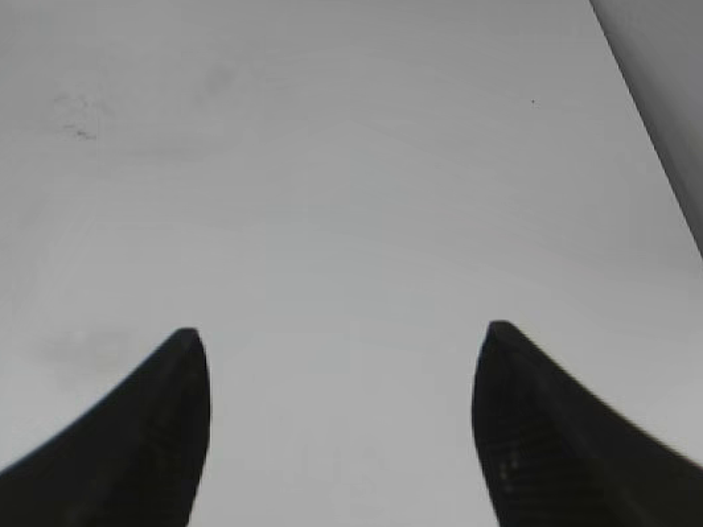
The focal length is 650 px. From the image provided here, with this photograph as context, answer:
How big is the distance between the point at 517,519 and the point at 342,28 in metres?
0.485

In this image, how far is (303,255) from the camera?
15.34 inches

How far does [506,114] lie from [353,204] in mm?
154

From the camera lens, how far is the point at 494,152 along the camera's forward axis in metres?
0.460

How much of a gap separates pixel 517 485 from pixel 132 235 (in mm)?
326

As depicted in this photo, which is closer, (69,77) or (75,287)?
(75,287)

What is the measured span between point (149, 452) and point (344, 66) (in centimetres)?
44.8

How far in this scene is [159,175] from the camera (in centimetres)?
41.3

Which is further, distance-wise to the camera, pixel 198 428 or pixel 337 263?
pixel 337 263

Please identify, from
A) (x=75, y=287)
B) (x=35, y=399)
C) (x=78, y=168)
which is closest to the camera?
(x=35, y=399)

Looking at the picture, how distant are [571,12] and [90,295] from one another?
47.1 cm

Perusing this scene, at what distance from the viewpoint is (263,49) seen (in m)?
0.499

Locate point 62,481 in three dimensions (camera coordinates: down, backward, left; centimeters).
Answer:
(2.4, -7.3, 3.2)

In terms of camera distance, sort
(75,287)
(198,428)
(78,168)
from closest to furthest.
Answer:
(198,428), (75,287), (78,168)

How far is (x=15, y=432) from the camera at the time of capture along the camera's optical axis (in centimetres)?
31.2

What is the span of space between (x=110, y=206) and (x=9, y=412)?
0.435 feet

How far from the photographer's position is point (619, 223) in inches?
17.06

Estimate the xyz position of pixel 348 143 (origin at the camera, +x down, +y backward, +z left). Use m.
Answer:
(-0.084, -0.450, 0.002)

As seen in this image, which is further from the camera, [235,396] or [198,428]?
[235,396]

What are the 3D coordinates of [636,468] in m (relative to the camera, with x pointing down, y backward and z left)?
(0.024, -0.076, -0.033)

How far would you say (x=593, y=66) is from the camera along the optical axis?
1.750 feet

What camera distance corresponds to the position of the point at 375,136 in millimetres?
457

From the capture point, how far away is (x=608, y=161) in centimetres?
46.7
